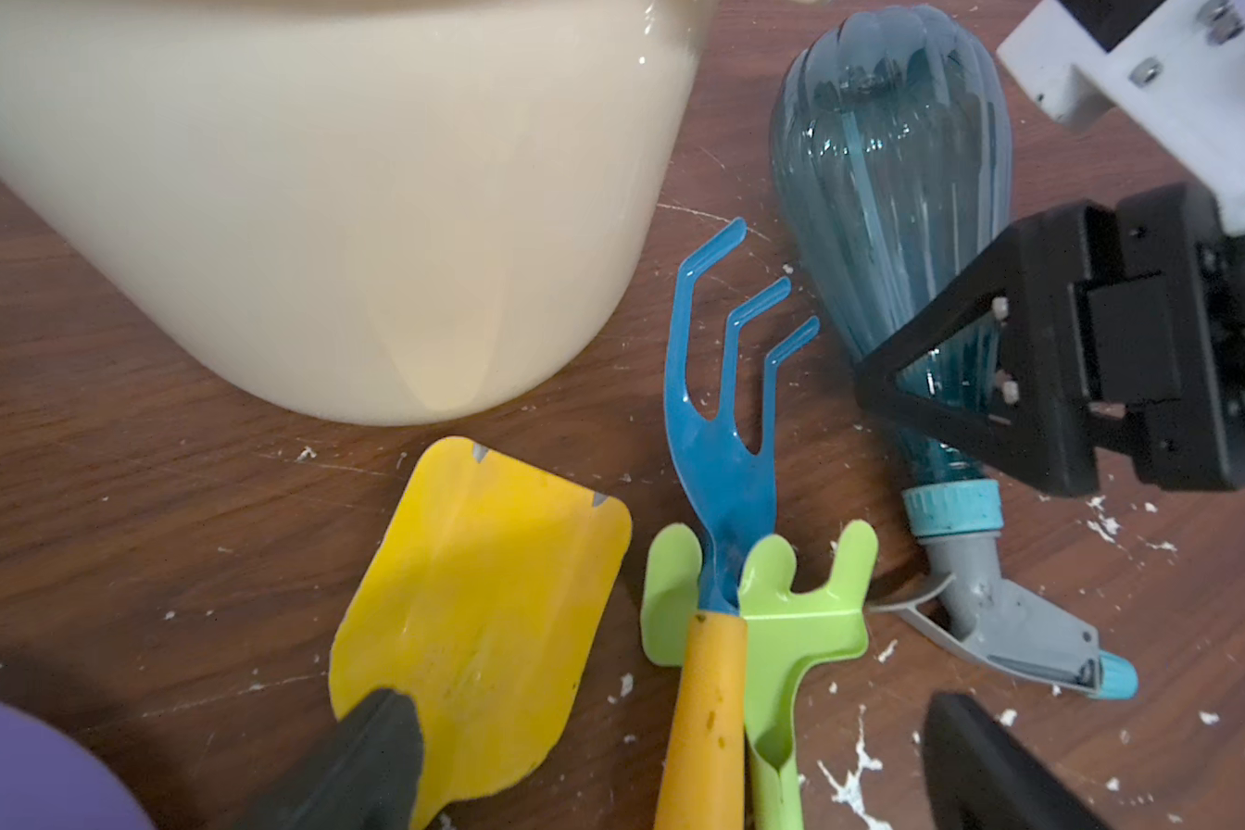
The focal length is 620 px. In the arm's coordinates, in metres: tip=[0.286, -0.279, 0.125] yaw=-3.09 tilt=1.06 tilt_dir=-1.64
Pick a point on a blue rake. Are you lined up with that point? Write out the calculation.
Blue rake: pixel (721, 421)
Spot straight below the gripper: (591, 735)
Gap right in the picture ≈ 0.035 m
Gap up in the picture ≈ 0.084 m
Picture right, in the arm's axes = (cos(yaw), sin(yaw)) = (cos(-3.09), sin(-3.09)) = (-0.999, -0.052)
Picture up, in the arm's axes = (-sin(yaw), cos(yaw)) = (0.052, -0.999)
Move = gap right × picture right + gap up × picture up = 0.035 × (-0.999, -0.052) + 0.084 × (0.052, -0.999) = (-0.031, -0.086) m
Target = tip + move = (0.286, -0.279) + (-0.031, -0.086) = (0.255, -0.365) m
Distance to move = √((-0.031)² + (-0.086)²) = 0.091 m
Lined up (within 0.02 m)? 0.091 ≥ 0.02, so no
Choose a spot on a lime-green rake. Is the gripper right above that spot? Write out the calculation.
Lime-green rake: pixel (793, 613)
Spot straight below the gripper: (591, 735)
Gap right in the picture ≈ 0.059 m
Gap up in the picture ≈ 0.030 m
Picture right, in the arm's axes = (cos(yaw), sin(yaw)) = (cos(-3.09), sin(-3.09)) = (-0.999, -0.052)
Picture up, in the arm's axes = (-sin(yaw), cos(yaw)) = (0.052, -0.999)
Move = gap right × picture right + gap up × picture up = 0.059 × (-0.999, -0.052) + 0.030 × (0.052, -0.999) = (-0.057, -0.033) m
Target = tip + move = (0.286, -0.279) + (-0.057, -0.033) = (0.229, -0.312) m
Distance to move = √((-0.057)² + (-0.033)²) = 0.066 m
Lined up (within 0.02 m)? 0.066 ≥ 0.02, so no
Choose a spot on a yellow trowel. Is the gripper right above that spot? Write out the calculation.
Yellow trowel: pixel (486, 613)
Spot straight below the gripper: (591, 735)
Gap right in the picture ≈ -0.034 m
Gap up in the picture ≈ 0.029 m
Picture right, in the arm's axes = (cos(yaw), sin(yaw)) = (cos(-3.09), sin(-3.09)) = (-0.999, -0.052)
Picture up, in the arm's axes = (-sin(yaw), cos(yaw)) = (0.052, -0.999)
Move = gap right × picture right + gap up × picture up = -0.034 × (-0.999, -0.052) + 0.029 × (0.052, -0.999) = (0.035, -0.027) m
Target = tip + move = (0.286, -0.279) + (0.035, -0.027) = (0.321, -0.306) m
Distance to move = √(0.035² + (-0.027)²) = 0.044 m
Lined up (within 0.02 m)? 0.044 ≥ 0.02, so no
